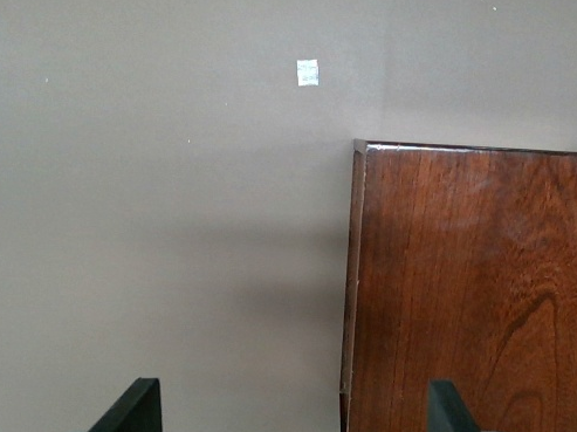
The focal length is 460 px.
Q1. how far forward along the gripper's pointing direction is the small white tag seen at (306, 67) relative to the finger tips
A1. Approximately 0.395 meters.

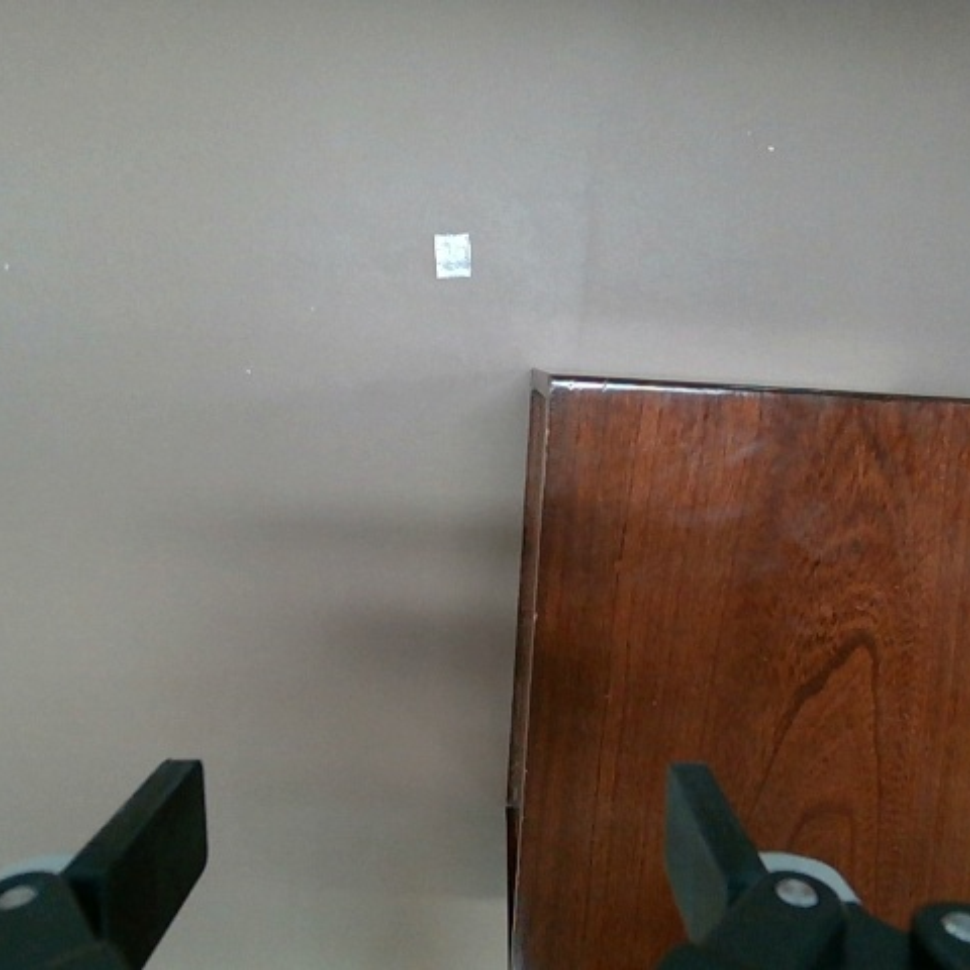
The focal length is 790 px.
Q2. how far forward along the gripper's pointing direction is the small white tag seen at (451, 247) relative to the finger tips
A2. Approximately 0.400 meters.

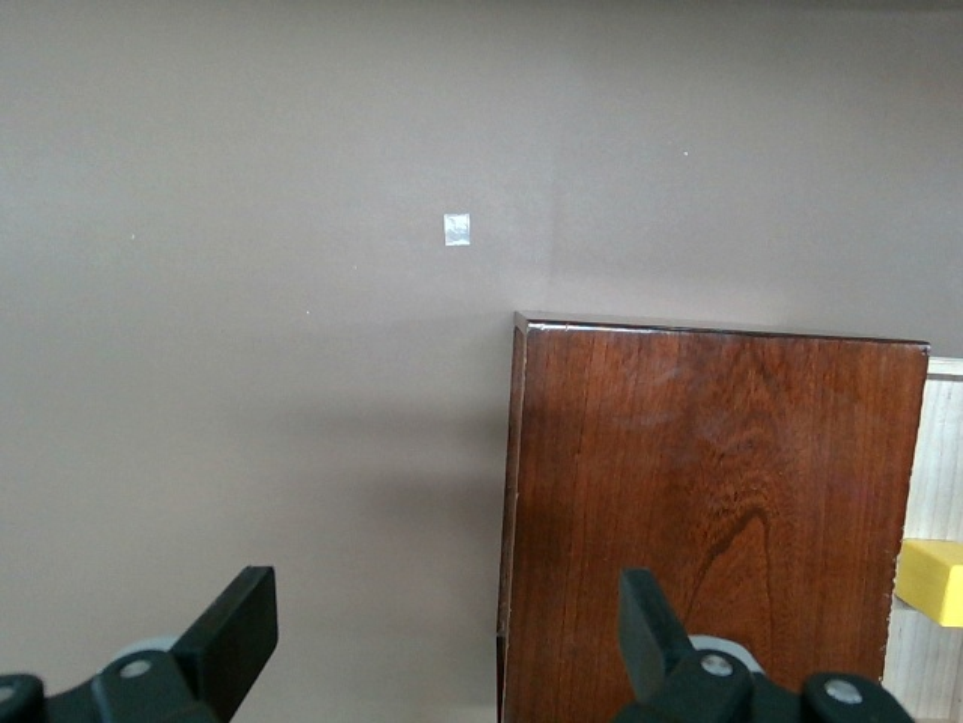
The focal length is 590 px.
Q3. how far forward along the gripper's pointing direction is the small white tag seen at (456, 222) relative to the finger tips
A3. Approximately 0.413 meters.

